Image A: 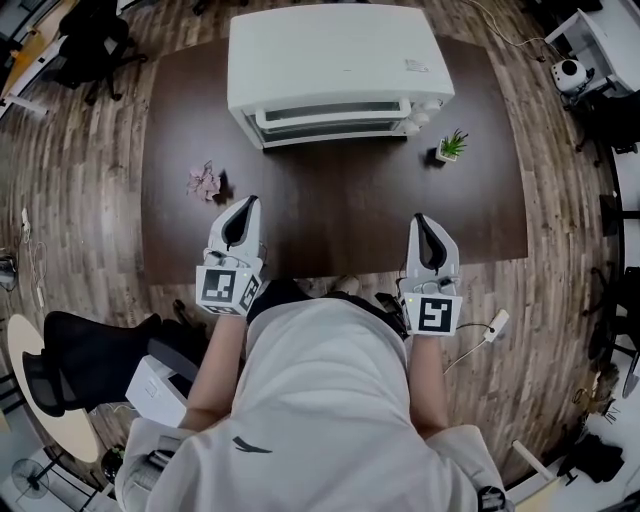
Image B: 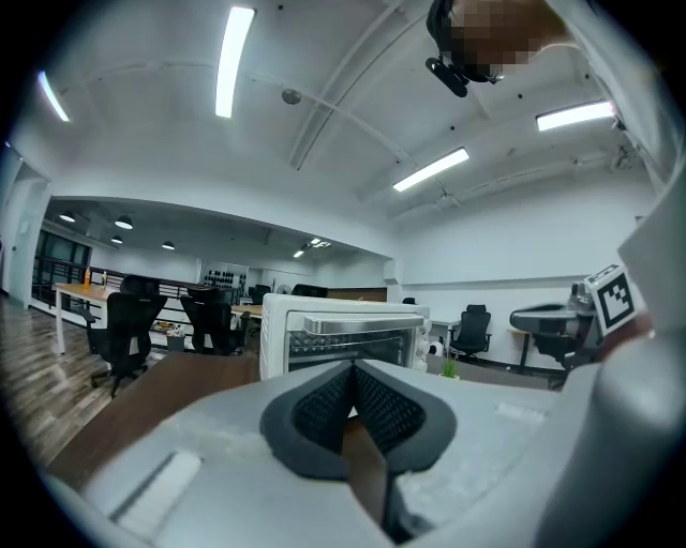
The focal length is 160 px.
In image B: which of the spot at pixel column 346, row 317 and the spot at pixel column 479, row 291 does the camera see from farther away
the spot at pixel column 479, row 291
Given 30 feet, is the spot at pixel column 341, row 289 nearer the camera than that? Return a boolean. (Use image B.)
true
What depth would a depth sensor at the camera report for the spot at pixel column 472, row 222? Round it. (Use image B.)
8 feet
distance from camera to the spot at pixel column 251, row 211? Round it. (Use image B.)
8 feet
